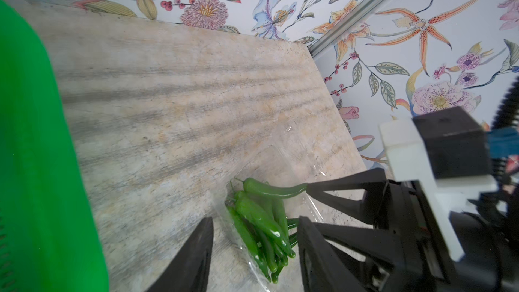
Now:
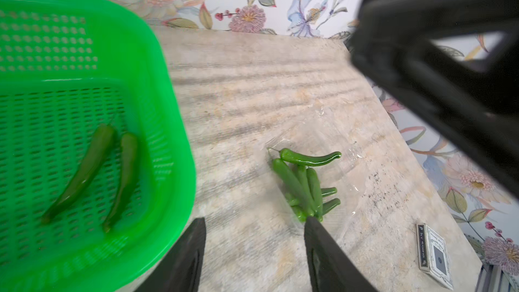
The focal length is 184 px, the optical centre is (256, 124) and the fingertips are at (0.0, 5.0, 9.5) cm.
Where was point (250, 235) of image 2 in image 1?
out of view
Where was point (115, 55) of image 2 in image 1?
out of view
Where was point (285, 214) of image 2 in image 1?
[245, 262]
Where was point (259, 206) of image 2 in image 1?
[216, 256]
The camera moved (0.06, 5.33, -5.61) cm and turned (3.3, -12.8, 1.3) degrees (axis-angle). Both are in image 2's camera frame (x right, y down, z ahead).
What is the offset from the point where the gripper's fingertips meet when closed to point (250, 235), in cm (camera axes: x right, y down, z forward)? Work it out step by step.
In image 1: out of view, so can't triangulate
Depth ~ 26.3 cm
Right of the camera ~ -0.9 cm
Down from the camera ~ 14.9 cm
Offset = (right, down, depth) - fingertips = (-0.9, 14.9, 26.3) - (0.0, 5.0, 9.5) = (-0.9, 9.9, 16.8) cm
Between the fingers? no
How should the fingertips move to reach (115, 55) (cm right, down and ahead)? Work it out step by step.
In image 1: out of view, so can't triangulate
Depth ~ 23.9 cm
Right of the camera ~ -18.4 cm
Down from the camera ~ -8.4 cm
Offset = (right, down, depth) - fingertips = (-18.4, -8.4, 23.9) - (0.0, 5.0, 9.5) = (-18.4, -13.4, 14.4) cm
Between the fingers? no
